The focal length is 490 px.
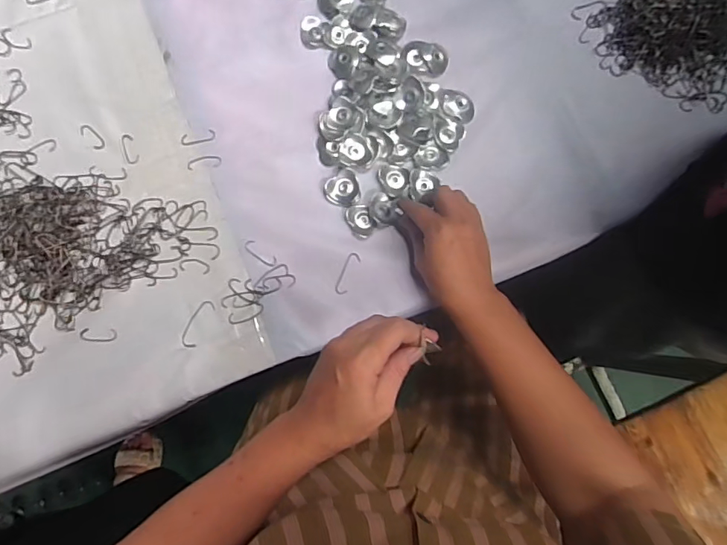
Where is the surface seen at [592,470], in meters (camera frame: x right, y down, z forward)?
(0.178, 0.155, 0.388)

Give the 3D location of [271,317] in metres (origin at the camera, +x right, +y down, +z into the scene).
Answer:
(-0.094, 0.046, 0.494)

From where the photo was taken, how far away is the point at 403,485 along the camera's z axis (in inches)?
17.02

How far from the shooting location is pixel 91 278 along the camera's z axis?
1.603 ft

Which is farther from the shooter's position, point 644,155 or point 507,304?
point 644,155

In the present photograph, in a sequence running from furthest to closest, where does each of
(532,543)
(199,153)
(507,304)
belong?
1. (199,153)
2. (507,304)
3. (532,543)

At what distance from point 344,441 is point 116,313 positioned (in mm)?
281

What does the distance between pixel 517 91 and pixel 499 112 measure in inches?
1.27

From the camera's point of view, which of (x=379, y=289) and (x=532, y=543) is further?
(x=379, y=289)

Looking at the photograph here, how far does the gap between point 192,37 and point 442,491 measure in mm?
535

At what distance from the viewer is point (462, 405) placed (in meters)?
0.591

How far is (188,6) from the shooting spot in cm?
54.4

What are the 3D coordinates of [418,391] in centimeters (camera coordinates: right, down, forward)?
(7.4, 16.3, 66.6)

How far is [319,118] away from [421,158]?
11.7 centimetres

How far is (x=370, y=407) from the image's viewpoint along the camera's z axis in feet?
1.165

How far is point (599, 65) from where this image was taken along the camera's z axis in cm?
55.2

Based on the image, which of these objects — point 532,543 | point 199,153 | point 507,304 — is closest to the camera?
point 532,543

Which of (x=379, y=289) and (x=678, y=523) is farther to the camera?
(x=379, y=289)

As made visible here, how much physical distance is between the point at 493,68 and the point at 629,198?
20.4 centimetres

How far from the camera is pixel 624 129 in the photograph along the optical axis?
0.543 meters

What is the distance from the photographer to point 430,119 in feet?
1.723

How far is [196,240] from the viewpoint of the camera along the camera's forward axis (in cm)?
50.2

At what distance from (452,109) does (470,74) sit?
0.183 feet
